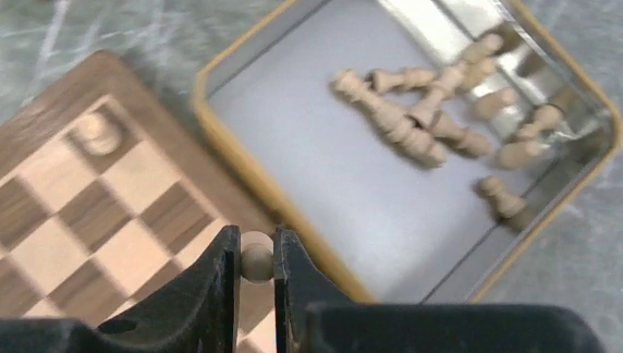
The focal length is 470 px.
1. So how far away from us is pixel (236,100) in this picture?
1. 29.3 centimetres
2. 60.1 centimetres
1
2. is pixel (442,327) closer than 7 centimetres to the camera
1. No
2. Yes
2
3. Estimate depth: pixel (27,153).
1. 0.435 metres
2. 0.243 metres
2
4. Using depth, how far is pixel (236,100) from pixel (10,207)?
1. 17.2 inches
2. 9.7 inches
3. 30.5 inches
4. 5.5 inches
4
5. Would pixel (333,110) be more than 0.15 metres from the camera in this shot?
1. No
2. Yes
2
